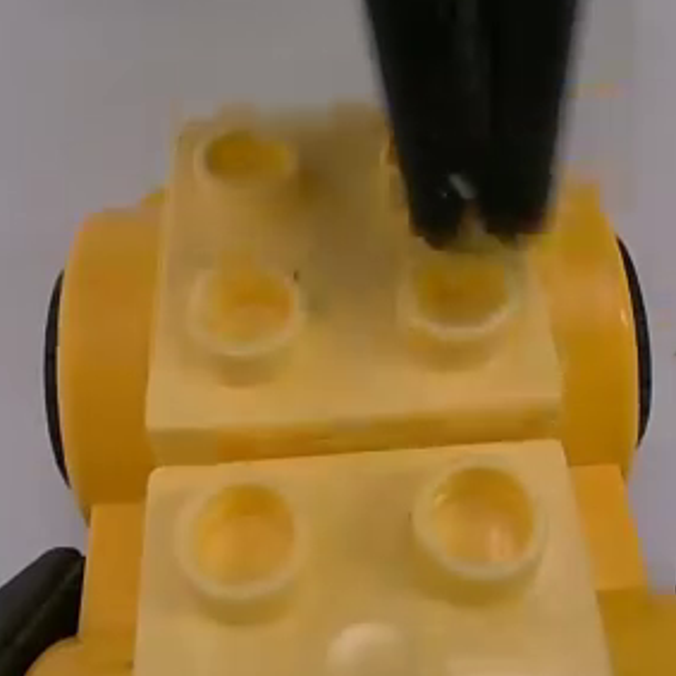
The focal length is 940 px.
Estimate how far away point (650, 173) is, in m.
0.143
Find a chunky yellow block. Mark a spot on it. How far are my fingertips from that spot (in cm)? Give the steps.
Where the fingertips would meet: at (395, 598), depth ≈ 9.5 cm
Chunky yellow block: at (373, 631), depth ≈ 6.3 cm
Ahead = object depth - fingertip depth = 6.3 - 9.5 = -3.2 cm
Right of the fingertips ≈ -0.2 cm
Down from the fingertips ≈ -0.9 cm
Total distance = √(ahead² + right² + down²) = √((-3.2)² + (-0.2)² + (-0.9)²) = 3.3 cm
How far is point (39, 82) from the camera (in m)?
0.154
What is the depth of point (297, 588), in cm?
6.5
